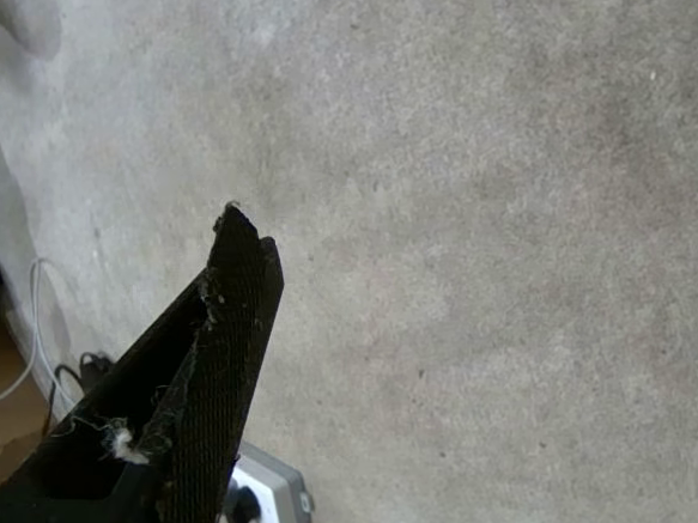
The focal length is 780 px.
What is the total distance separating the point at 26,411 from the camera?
1148mm

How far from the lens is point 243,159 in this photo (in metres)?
0.597

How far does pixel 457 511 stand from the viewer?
534 millimetres

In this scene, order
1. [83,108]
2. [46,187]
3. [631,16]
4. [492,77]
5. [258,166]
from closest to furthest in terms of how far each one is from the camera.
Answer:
[631,16]
[492,77]
[258,166]
[83,108]
[46,187]

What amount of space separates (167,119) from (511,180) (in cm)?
35.2

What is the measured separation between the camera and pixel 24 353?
1.200 meters

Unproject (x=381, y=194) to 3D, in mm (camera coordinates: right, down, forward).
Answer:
(22, -41, 490)

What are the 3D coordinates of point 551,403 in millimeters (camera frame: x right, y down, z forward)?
(115, 81, 430)

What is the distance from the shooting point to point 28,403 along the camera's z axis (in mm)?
1154

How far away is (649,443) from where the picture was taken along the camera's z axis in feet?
1.254

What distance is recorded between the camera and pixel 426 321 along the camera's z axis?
19.46 inches

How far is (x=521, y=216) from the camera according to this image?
0.408 meters

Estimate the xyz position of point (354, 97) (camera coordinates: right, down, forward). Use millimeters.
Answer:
(6, -98, 482)

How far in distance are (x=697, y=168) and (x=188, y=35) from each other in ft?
1.320

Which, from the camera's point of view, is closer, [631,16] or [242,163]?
[631,16]

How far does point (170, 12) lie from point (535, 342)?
0.371 m

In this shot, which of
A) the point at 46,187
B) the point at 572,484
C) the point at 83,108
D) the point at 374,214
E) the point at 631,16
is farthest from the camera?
the point at 46,187

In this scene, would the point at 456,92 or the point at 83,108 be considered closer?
the point at 456,92

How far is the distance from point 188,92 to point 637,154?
1.263 ft

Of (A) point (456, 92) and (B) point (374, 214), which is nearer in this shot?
(A) point (456, 92)

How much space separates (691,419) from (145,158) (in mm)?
519

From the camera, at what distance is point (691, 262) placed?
0.334m

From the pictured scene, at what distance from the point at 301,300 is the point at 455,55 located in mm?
249
